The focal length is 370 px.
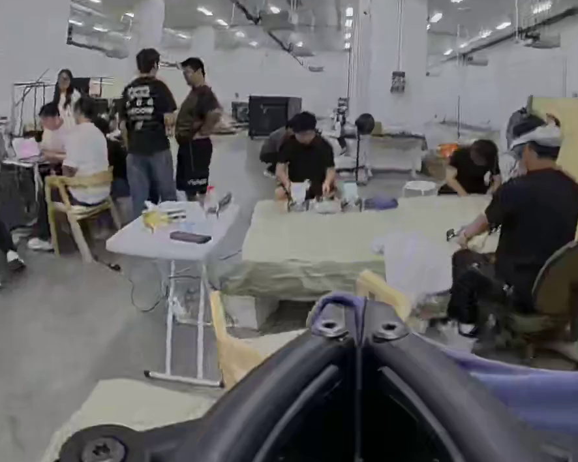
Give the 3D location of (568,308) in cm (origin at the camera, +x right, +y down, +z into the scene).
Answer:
(110.4, 39.1, 122.5)

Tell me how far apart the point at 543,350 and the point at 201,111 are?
3.05m

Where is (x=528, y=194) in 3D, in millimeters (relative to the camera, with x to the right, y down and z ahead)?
(950, -107, 1270)

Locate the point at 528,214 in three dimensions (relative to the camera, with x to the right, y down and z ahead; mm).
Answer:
(943, -27, 1277)

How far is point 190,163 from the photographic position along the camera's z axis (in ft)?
10.59

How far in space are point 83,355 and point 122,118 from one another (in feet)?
5.88

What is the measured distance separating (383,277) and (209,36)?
680.2 cm

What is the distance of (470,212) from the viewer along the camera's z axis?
244.8 centimetres

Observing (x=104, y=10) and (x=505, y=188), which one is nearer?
(x=505, y=188)

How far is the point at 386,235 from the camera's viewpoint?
211.6 centimetres

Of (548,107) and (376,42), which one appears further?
(376,42)

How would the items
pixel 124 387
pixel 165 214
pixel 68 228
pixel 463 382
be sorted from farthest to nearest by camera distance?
pixel 68 228
pixel 165 214
pixel 124 387
pixel 463 382

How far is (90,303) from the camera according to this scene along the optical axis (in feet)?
7.44

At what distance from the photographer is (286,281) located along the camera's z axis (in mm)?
1822

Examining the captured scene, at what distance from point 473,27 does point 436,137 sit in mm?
2426

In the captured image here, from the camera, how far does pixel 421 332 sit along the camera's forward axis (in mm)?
1923

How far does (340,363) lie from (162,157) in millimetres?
2981

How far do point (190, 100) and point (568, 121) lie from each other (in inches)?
122.81

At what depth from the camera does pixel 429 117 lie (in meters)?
5.89

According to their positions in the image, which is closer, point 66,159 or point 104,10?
point 66,159

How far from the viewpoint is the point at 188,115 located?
308.8 cm

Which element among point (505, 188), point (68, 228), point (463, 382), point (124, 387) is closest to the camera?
point (463, 382)

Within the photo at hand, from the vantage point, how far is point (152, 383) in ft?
5.41
